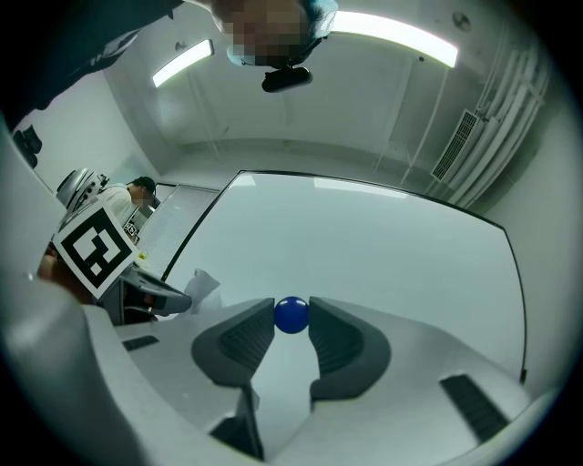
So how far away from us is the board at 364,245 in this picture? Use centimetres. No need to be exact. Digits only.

28

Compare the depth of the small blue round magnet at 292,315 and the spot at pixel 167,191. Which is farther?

spot at pixel 167,191

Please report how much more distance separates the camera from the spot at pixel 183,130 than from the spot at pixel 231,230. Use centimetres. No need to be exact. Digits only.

158

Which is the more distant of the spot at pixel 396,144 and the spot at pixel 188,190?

spot at pixel 188,190

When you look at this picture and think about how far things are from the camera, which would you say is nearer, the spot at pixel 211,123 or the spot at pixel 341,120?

spot at pixel 341,120

